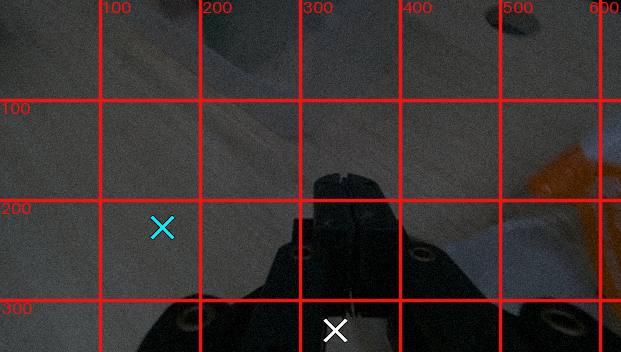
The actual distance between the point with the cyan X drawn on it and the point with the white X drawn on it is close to 4.5 in.
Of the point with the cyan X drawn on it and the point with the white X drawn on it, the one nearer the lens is the point with the white X drawn on it.
